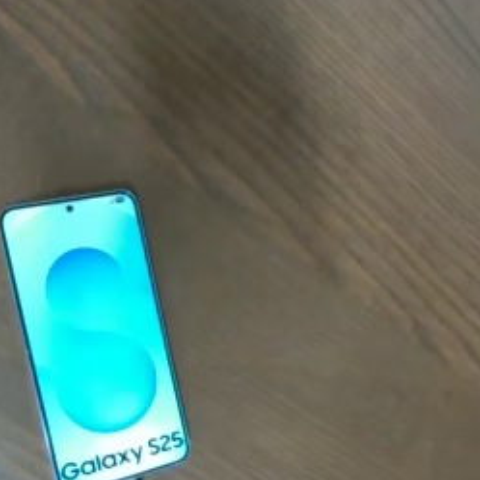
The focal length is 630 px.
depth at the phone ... 31.1 cm
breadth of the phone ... 6.6 cm
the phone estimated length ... 14.4 cm
